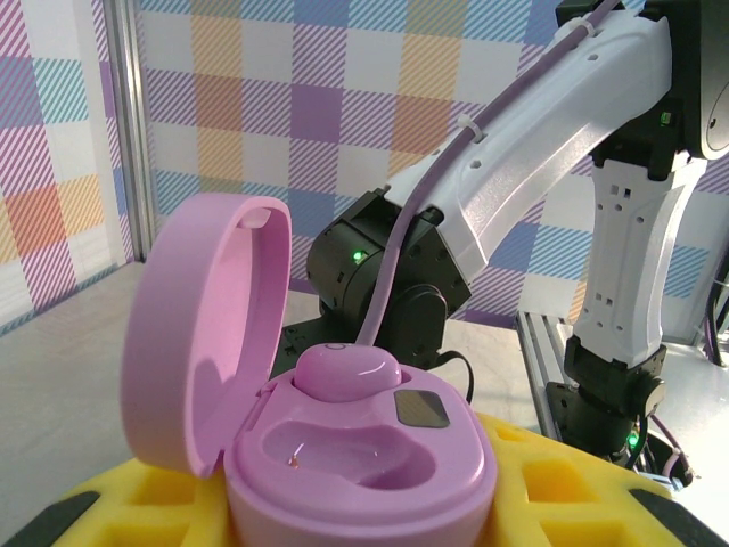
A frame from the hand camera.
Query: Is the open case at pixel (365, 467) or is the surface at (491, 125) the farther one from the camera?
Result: The surface at (491, 125) sits farther back.
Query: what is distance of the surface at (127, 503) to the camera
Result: It's 6.5 centimetres away.
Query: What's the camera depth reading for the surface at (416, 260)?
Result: 21.8 centimetres or so.
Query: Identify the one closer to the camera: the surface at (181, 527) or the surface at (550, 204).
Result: the surface at (181, 527)
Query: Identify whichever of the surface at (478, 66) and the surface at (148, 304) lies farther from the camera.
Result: The surface at (478, 66) is farther.
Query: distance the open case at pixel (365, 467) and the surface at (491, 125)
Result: Best guess: 22.5 centimetres.
